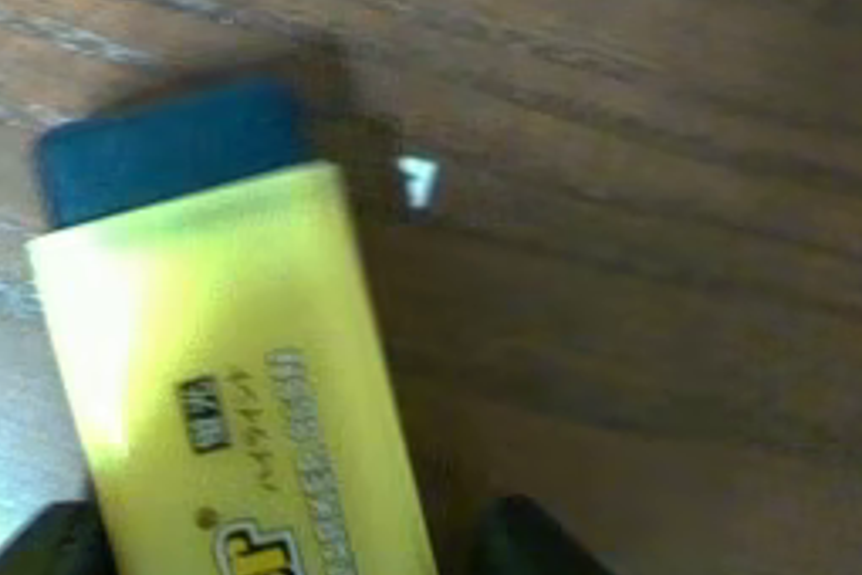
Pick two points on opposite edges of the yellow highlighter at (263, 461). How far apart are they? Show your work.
Real size ≈ 2.3 cm
Opposite edges: (102, 501), (397, 428)
Size in the image = √((397 − 102)² + (501 − 428)²) = 304 px
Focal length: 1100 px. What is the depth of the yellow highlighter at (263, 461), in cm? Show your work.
Distance = focal length × real size ÷ size in the image = 1100 × 2.3 ÷ 304 = 8.3 cm
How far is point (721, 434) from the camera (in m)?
0.100
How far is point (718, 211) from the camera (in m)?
0.100
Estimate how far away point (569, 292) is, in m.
0.100
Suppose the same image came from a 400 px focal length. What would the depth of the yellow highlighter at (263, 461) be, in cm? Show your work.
Distance = focal length × real size ÷ size in the image = 400 × 2.3 ÷ 304 = 3.0 cm
